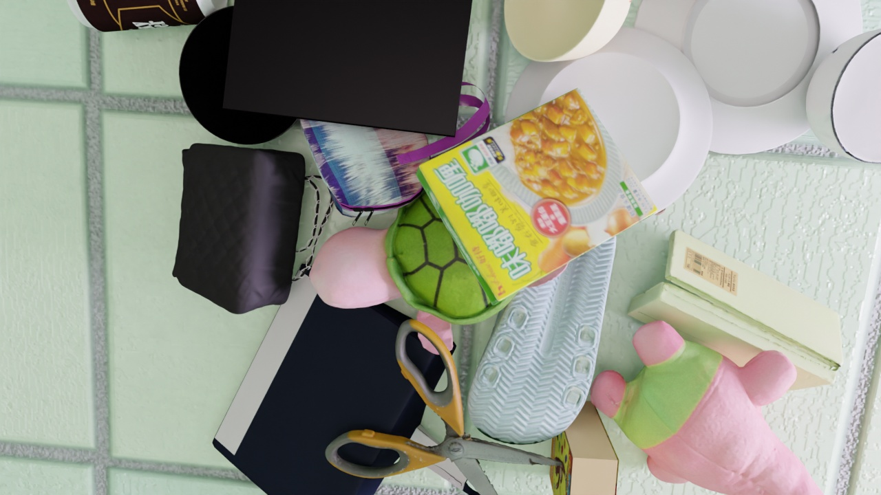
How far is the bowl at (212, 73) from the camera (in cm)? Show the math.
Opposite edges: (201, 20), (269, 141)
True span ≈ 13.2 cm
Apparent span = √((269 − 201)² + (141 − 20)²) = 139 px
Focal length ≈ 630 px
Depth = focal length × true span / apparent span = 630 × 13.2 / 139 = 59.8 cm
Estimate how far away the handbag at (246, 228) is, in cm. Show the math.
Opposite edges: (238, 146), (238, 313)
True span ≈ 16.6 cm
Apparent span = 313 − 146 = 167 px
Depth = focal length × true span / apparent span = 630 × 16.6 / 167 = 62.6 cm
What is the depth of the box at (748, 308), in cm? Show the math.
Opposite edges: (647, 289), (833, 382)
True span ≈ 20.4 cm
Apparent span = √((833 − 647)² + (382 − 289)²) = 208 px
Depth = focal length × true span / apparent span = 630 × 20.4 / 208 = 61.8 cm
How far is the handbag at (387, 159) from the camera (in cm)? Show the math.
Opposite edges: (308, 144), (491, 115)
True span ≈ 17.3 cm
Apparent span = √((491 − 308)² + (144 − 115)²) = 185 px
Depth = focal length × true span / apparent span = 630 × 17.3 / 185 = 58.9 cm
